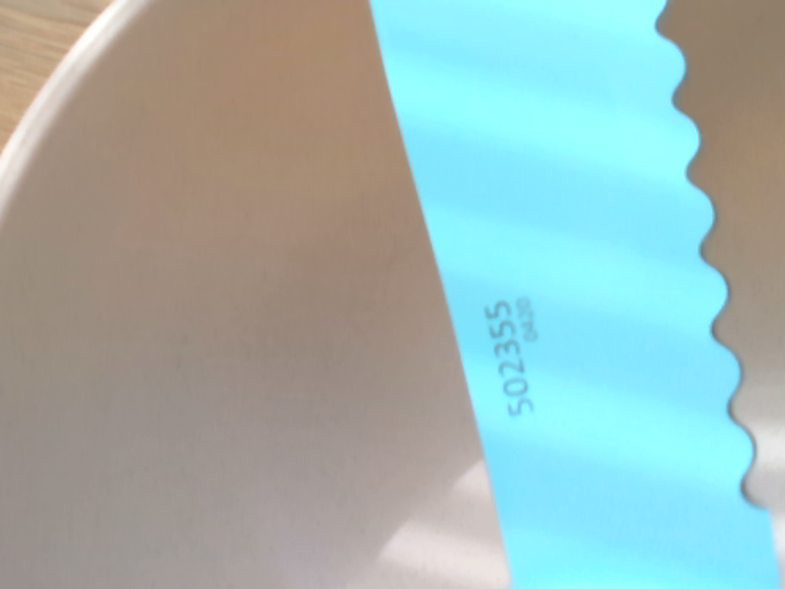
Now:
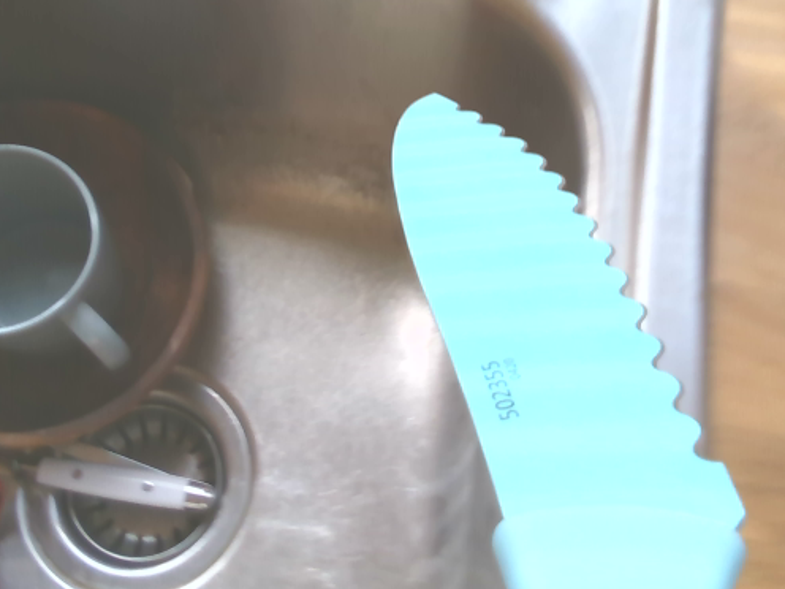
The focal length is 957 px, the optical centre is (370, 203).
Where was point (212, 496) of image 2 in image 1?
out of view
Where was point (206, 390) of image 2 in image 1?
out of view
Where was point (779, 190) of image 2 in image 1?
out of view
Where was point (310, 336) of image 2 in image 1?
out of view
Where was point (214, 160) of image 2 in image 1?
out of view
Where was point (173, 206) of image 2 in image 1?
out of view
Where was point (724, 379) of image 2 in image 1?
out of view
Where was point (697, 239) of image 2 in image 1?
out of view
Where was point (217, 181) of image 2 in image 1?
out of view
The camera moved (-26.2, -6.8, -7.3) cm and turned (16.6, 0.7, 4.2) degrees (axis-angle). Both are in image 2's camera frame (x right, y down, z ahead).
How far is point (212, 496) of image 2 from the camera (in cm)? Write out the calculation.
Same point in image 1: out of view, so can't triangulate
Depth ≈ 49.1 cm
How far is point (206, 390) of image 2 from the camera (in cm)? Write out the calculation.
Same point in image 1: out of view, so can't triangulate
Depth ≈ 50.8 cm
